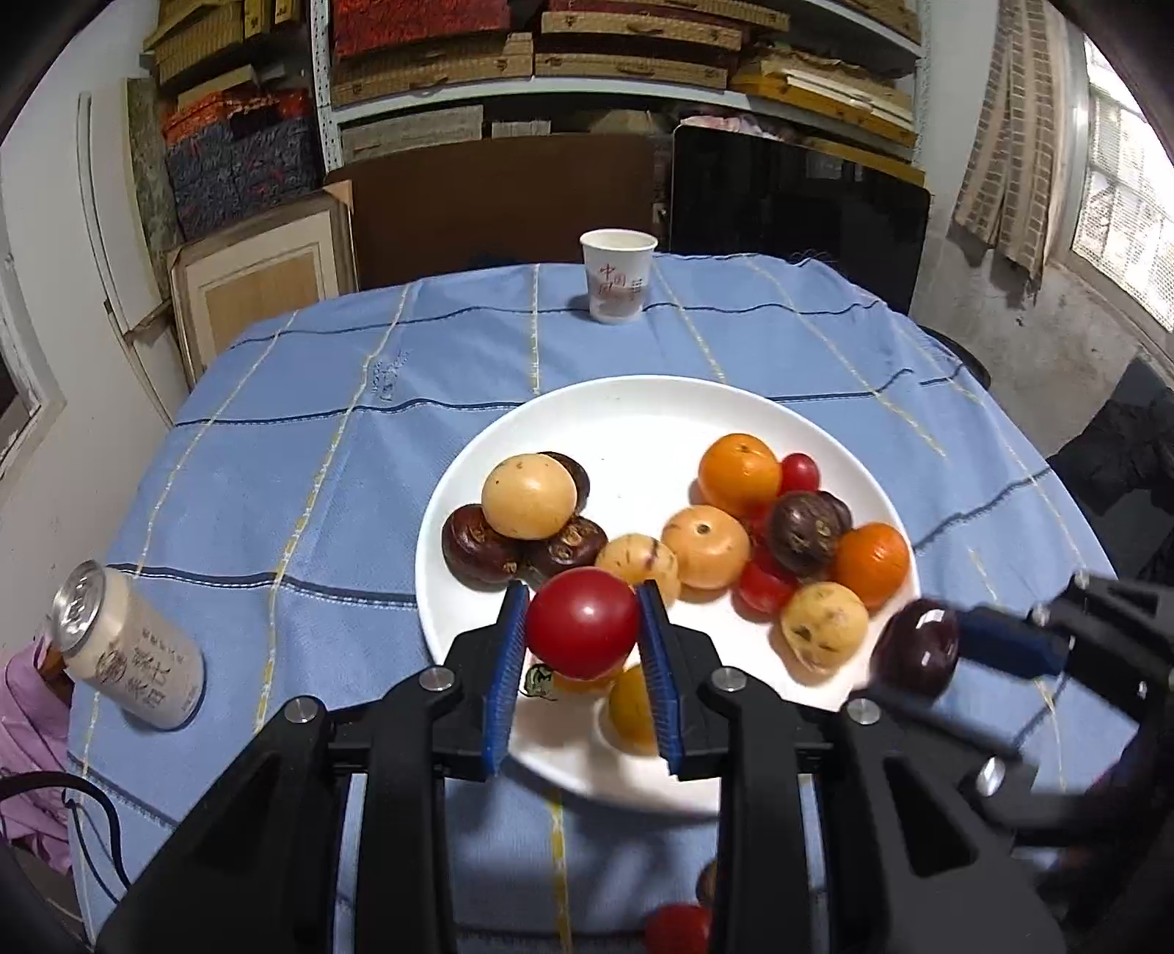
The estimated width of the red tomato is 28 mm.
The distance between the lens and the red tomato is 103 mm.
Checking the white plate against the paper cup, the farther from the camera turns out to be the paper cup.
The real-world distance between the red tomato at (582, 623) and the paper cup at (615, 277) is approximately 360 mm.
